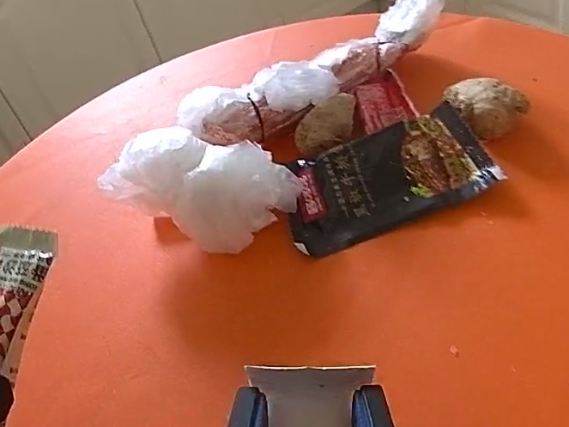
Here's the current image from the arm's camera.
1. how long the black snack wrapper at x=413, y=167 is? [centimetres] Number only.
9.1
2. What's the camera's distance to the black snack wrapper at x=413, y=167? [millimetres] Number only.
226
